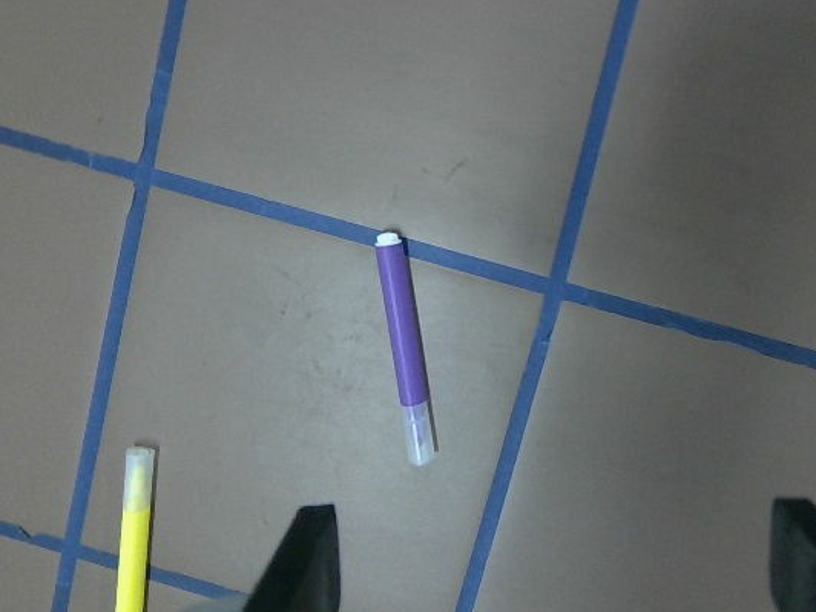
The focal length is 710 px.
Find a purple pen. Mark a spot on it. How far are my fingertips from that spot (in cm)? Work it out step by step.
Where the fingertips would meet: pixel (550, 517), depth ≈ 16.0 cm
Purple pen: pixel (390, 252), depth ≈ 39.2 cm
Ahead = object depth − fingertip depth = 39.2 − 16.0 = 23.2 cm
Right of the fingertips ≈ -7.0 cm
Down from the fingertips ≈ -6.3 cm
Straight-line distance = √(ahead² + right² + down²) = √(23.2² + (-7.0)² + (-6.3)²) = 25.0 cm
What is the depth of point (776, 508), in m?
0.143
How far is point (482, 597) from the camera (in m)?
0.430
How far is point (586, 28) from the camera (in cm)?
38.3
